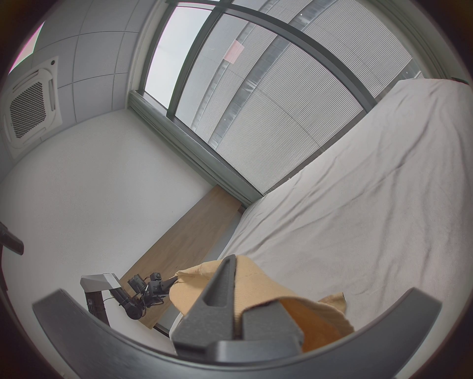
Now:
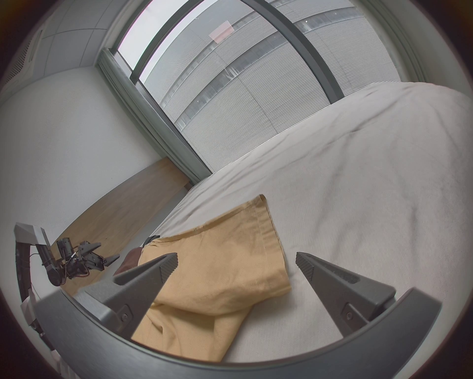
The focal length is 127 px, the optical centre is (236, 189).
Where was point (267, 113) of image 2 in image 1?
[307, 132]
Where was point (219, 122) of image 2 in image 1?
[263, 147]
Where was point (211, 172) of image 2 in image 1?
[261, 194]
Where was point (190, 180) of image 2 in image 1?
[242, 203]
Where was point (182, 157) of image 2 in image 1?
[233, 184]
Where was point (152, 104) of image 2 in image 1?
[195, 138]
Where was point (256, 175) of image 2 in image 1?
[321, 209]
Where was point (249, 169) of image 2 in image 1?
[309, 198]
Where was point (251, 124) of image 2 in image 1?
[294, 144]
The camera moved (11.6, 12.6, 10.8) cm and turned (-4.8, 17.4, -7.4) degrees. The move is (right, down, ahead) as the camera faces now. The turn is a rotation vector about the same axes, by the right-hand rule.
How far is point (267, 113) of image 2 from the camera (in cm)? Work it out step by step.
Match in image 1: (307, 132)
Lens distortion: too large to triangulate
Estimated depth ≈ 98.2 cm
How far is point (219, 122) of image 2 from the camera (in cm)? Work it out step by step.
Match in image 1: (263, 147)
Lens distortion: too large to triangulate
Estimated depth ≈ 112.2 cm
